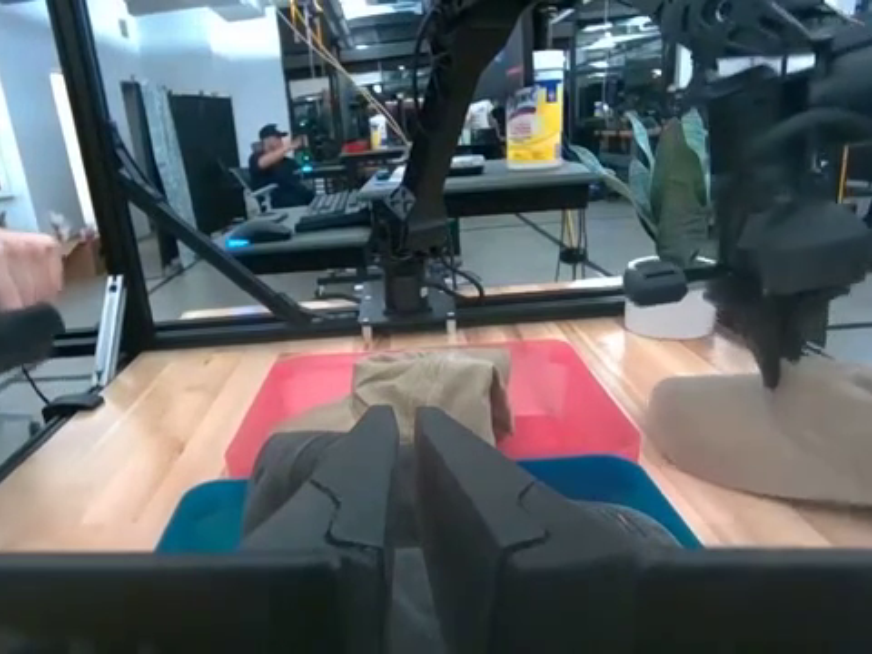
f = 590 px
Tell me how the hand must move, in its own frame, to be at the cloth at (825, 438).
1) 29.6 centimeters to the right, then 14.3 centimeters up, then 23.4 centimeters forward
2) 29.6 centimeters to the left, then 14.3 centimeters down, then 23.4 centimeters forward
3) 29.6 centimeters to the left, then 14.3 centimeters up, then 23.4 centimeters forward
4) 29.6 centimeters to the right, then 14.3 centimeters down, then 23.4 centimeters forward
4
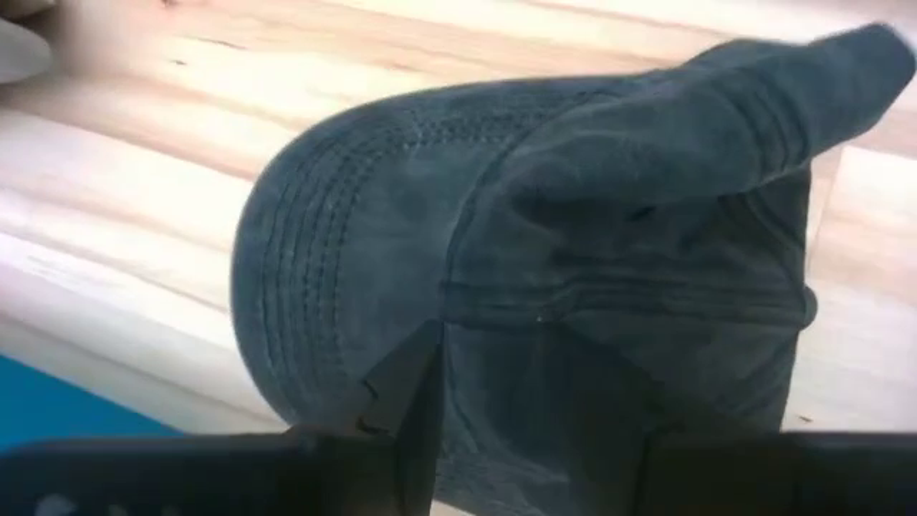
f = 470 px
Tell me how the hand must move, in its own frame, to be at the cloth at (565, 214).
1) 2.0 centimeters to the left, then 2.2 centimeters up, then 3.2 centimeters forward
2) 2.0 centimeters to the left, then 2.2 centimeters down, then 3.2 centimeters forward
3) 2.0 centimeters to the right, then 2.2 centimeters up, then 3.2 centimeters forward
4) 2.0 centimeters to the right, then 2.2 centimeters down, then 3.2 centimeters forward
3
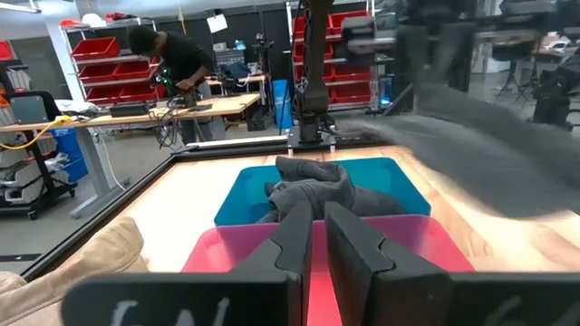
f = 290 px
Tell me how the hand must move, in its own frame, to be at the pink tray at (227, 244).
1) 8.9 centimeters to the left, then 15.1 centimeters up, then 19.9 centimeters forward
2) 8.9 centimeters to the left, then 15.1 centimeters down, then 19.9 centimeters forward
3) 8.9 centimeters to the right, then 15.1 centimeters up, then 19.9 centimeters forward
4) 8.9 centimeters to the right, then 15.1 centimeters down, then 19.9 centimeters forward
2
